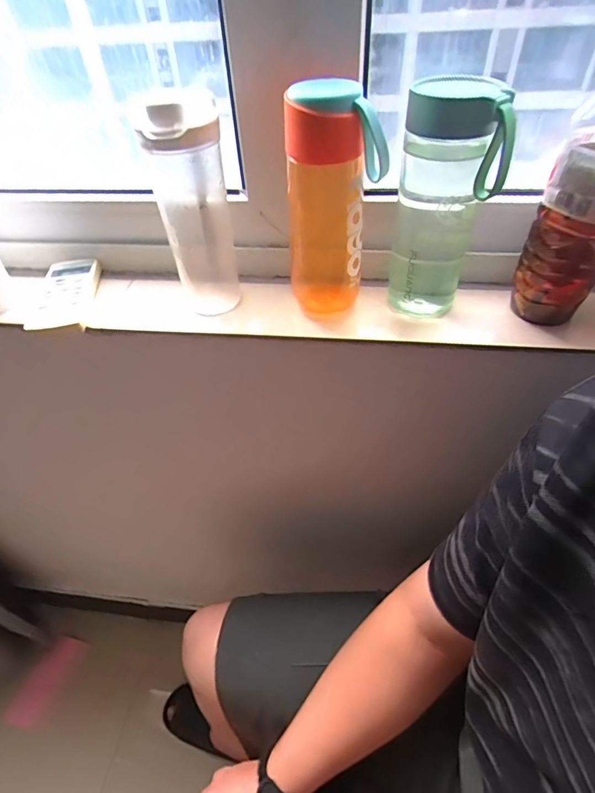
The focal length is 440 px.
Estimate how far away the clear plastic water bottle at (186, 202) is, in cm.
41.9
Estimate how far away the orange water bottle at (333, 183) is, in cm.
40.2
